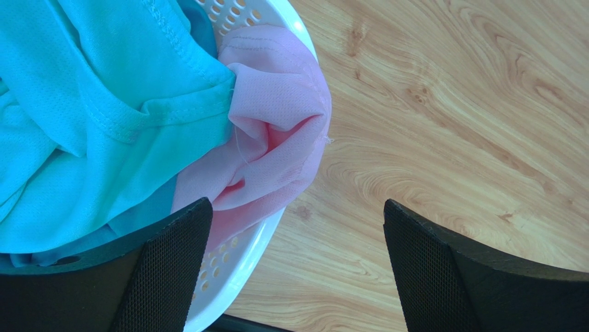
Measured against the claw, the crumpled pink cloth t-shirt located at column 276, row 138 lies left.
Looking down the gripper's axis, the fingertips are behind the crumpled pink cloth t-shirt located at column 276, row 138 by 4.2 centimeters.
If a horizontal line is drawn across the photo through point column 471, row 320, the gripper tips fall above it.
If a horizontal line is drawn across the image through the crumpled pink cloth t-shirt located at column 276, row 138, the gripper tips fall below it.
